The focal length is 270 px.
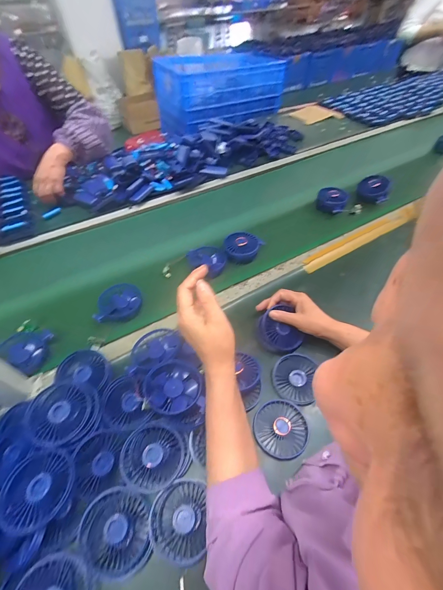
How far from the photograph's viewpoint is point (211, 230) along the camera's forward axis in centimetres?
87.6

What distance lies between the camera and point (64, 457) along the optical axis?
382mm

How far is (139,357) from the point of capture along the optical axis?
0.490 meters

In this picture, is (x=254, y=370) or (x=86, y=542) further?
(x=254, y=370)

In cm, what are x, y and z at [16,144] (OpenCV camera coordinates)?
(-65.0, -47.8, 87.0)

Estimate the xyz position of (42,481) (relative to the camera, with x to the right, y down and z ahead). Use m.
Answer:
(-0.230, 0.240, 0.352)

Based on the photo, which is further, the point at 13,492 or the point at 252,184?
the point at 252,184

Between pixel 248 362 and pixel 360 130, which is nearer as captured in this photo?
pixel 248 362

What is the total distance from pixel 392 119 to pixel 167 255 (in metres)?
1.204

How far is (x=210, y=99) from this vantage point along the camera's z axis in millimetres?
1464

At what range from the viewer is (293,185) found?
101.1cm

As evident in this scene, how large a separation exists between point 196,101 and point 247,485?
1667 millimetres

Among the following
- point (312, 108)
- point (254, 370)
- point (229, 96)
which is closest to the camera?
point (254, 370)

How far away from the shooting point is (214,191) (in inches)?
35.32

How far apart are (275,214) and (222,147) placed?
32.3 centimetres

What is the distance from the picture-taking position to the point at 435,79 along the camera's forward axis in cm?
153.9

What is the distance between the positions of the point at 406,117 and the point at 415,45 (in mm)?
841

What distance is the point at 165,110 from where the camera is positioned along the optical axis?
1.536 m

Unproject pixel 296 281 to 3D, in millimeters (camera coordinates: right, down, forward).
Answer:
(173, -32, 631)

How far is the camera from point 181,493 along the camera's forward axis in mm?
379

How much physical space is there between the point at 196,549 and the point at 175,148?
0.997m

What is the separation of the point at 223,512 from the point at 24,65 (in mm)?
1183

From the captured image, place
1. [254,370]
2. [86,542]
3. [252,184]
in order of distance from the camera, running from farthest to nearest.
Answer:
[252,184] > [254,370] > [86,542]
